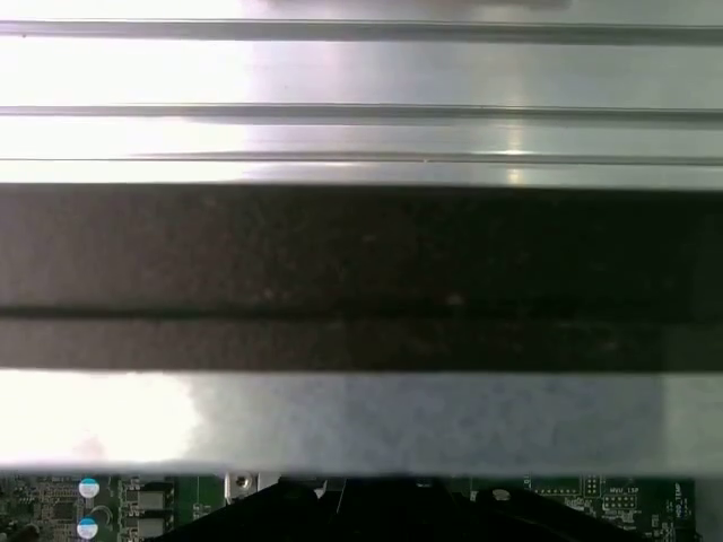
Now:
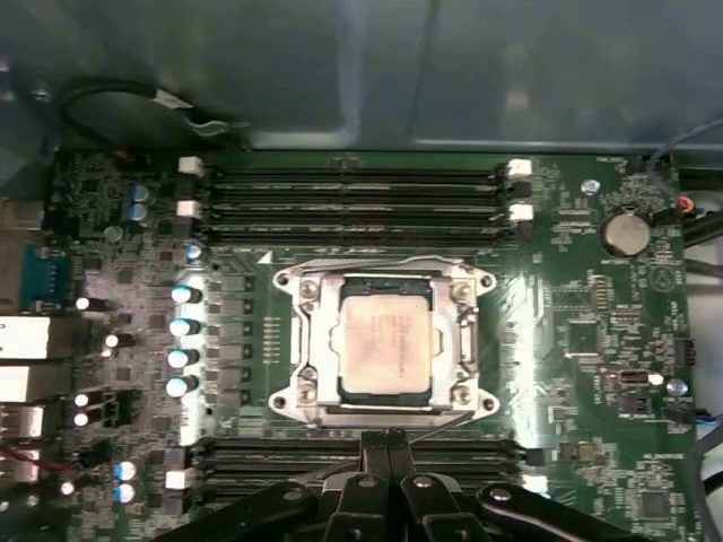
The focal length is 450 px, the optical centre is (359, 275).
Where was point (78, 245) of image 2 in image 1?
out of view
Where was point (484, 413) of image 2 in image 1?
out of view
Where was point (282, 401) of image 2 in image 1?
out of view
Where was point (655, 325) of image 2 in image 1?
[655, 513]
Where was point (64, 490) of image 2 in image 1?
out of view
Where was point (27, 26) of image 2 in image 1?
out of view
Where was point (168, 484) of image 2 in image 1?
out of view
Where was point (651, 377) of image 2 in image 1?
out of view
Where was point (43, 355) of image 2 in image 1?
out of view
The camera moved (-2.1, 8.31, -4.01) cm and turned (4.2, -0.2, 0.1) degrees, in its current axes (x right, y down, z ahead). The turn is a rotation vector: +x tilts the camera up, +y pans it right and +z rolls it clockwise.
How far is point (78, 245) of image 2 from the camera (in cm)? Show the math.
Match in image 1: out of view, so can't triangulate
Depth by eye ≈ 21.0 cm
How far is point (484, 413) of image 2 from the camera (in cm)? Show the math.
Match in image 1: out of view, so can't triangulate
Depth by eye ≈ 20.1 cm
